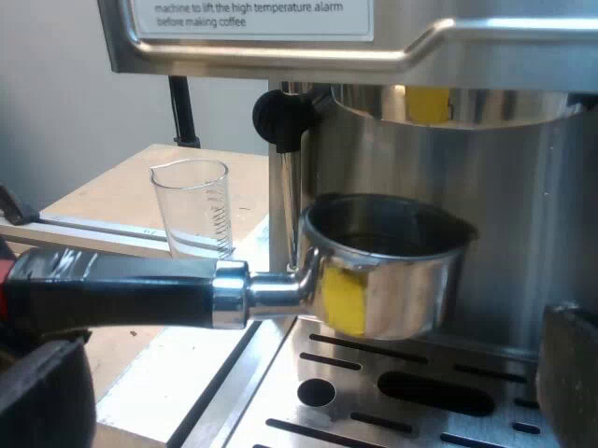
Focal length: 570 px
<question>In terms of distance from the camera, does the spot at (215, 299) exceed the spot at (509, 189)? (yes/no)</question>
<answer>no</answer>
<question>The spot at (110, 356): how much farther than the spot at (178, 279)?</question>
<answer>19.9 cm more distance.</answer>
<question>How far away from the viewer does the metal holder near (383, 271) sit?</question>
<answer>The camera is 18.6 cm from the metal holder near (383, 271).</answer>
<question>Check whether the spot at (391, 274) lies at a greater depth than the spot at (223, 143). (yes/no)</question>
<answer>no</answer>
